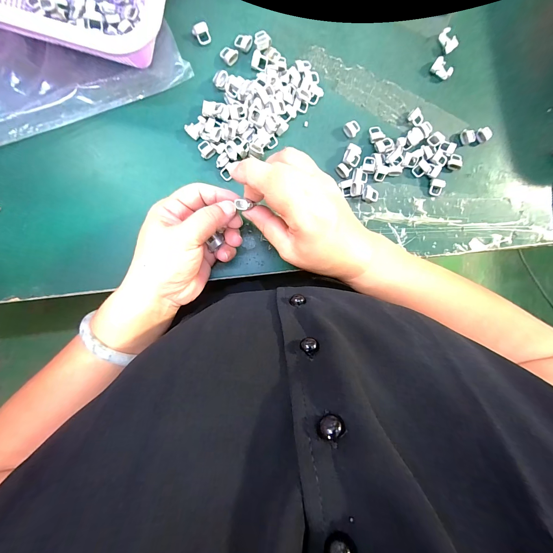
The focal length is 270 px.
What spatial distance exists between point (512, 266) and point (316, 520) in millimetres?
1350

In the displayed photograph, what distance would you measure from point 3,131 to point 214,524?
36.9cm

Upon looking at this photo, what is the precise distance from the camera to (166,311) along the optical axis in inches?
9.00

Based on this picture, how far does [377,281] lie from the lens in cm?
22.4

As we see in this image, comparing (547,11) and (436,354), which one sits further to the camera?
(547,11)

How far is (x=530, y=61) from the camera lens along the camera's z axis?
302mm

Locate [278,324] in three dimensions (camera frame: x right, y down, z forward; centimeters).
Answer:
(0.1, 3.1, 17.3)

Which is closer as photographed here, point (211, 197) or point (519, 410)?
point (519, 410)

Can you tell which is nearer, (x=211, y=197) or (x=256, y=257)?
(x=211, y=197)

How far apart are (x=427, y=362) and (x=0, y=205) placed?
39.5cm

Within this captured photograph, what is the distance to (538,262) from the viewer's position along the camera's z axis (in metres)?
1.150

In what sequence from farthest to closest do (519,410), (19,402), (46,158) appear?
(46,158)
(19,402)
(519,410)

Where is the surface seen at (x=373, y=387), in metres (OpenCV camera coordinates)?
(0.050, 0.058, 0.138)

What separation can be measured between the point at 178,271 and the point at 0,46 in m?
0.296

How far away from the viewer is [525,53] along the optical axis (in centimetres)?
30.1

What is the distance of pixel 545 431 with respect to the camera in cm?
13.3

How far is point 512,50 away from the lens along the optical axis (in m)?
0.299

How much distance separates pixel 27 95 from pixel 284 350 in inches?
13.64

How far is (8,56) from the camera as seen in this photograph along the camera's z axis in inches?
10.21

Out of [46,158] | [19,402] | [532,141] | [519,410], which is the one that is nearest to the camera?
[519,410]

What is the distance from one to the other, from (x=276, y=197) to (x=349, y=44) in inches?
9.49

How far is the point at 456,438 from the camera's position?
123mm

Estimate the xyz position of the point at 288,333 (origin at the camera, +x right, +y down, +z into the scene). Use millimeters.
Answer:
(7, 35, 166)
